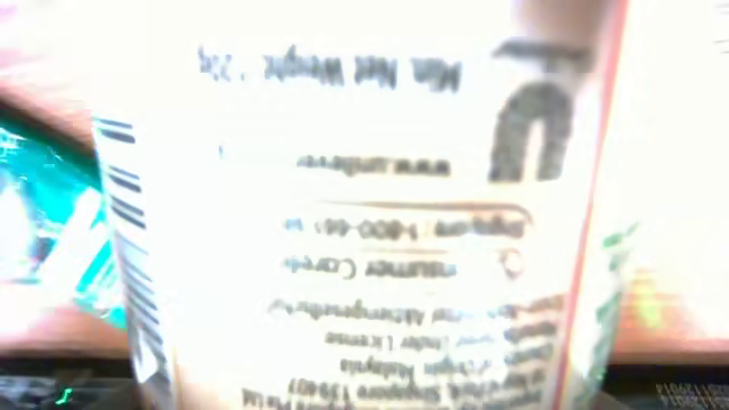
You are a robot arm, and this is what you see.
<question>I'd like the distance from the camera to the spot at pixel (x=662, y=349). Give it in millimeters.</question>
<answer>~234 mm</answer>
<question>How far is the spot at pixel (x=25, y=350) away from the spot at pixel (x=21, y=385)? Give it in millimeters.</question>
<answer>~31 mm</answer>
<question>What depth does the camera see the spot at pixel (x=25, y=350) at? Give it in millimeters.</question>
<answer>~348 mm</answer>
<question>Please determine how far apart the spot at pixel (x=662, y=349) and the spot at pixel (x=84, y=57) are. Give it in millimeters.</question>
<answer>~339 mm</answer>
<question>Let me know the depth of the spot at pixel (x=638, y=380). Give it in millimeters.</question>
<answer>~255 mm</answer>
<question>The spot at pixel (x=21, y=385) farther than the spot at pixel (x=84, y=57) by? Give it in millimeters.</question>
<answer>~216 mm</answer>
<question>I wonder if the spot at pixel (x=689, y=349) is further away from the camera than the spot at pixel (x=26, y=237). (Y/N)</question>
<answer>Y</answer>
